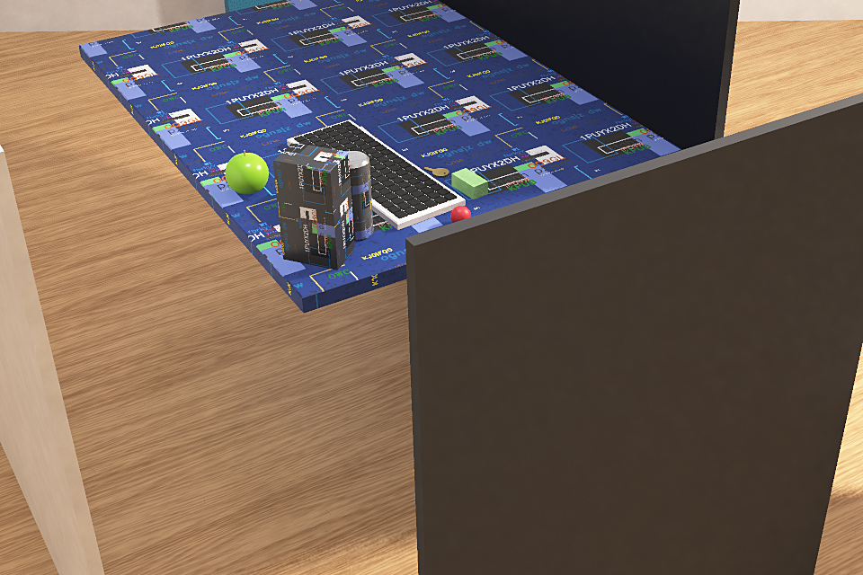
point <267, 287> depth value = 3.1 m
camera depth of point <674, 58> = 2.1 m
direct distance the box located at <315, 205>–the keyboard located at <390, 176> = 0.3 m
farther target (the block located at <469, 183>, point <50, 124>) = point <50, 124>
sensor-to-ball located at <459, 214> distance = 1.9 m
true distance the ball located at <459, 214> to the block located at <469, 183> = 0.1 m
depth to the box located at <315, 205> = 1.8 m
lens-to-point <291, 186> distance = 1.8 m
